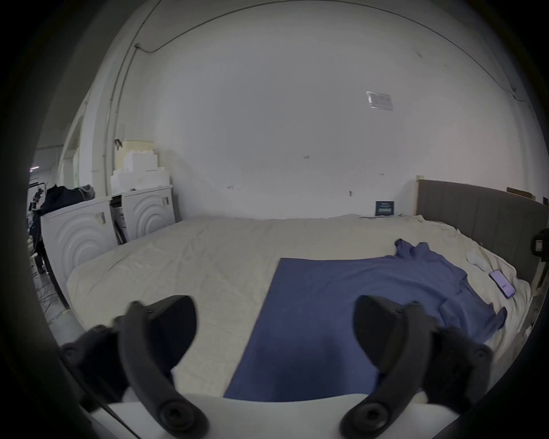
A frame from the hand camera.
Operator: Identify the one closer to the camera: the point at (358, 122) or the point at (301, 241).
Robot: the point at (301, 241)
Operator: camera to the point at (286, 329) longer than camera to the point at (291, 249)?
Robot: no
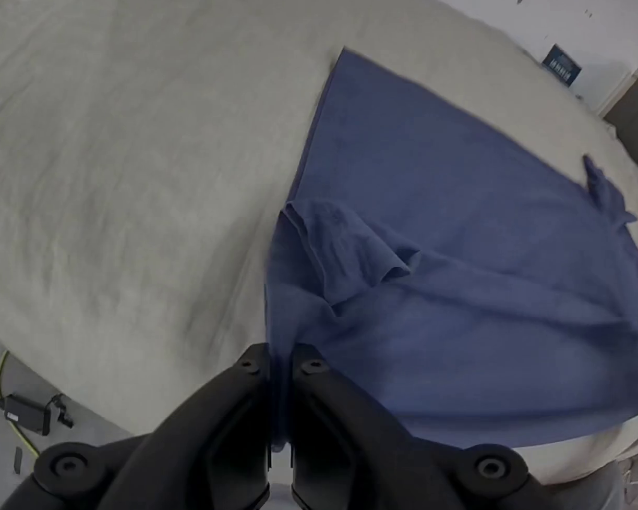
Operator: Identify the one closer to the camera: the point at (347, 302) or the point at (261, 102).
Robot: the point at (347, 302)
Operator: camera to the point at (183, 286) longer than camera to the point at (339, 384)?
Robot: yes
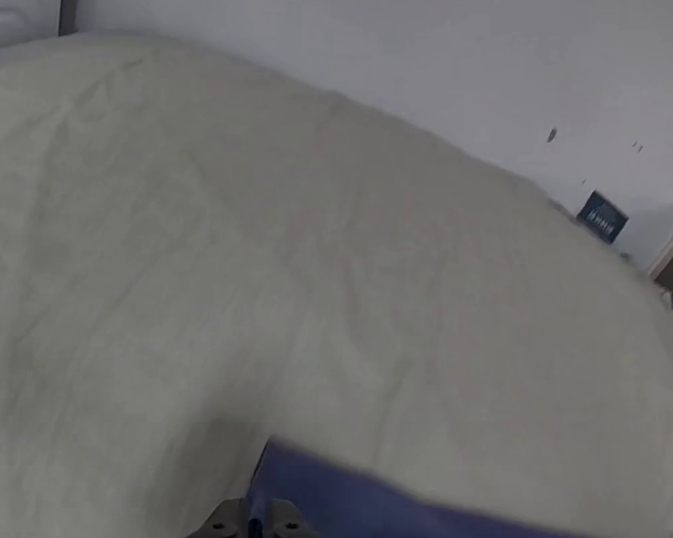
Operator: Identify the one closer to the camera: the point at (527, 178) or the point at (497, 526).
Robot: the point at (497, 526)
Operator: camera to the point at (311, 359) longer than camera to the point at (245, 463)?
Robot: yes
